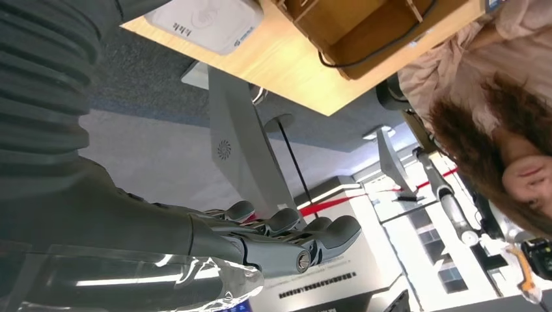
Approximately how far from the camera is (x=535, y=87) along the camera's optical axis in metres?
0.658

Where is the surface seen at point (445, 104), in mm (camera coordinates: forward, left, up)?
(846, -518, 168)

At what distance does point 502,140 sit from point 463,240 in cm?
110.0

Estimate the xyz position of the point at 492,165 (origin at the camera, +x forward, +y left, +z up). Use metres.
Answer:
(0.733, -0.575, -0.016)

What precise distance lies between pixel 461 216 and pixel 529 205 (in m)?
1.093

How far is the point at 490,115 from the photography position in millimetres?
742

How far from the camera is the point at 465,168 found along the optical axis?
781 millimetres

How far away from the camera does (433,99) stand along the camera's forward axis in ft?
2.852

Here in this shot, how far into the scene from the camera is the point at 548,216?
640 millimetres

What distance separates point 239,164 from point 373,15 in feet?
3.167

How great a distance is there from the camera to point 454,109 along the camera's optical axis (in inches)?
32.42

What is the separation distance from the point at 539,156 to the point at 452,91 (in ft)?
0.904

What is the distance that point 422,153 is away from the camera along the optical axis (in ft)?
5.934

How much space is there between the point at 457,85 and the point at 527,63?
162mm

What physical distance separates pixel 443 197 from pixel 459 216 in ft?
0.426

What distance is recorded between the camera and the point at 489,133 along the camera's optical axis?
0.749 meters

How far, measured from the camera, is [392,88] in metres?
1.028

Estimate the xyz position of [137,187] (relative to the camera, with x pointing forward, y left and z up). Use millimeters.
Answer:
(2571, 1265, -259)
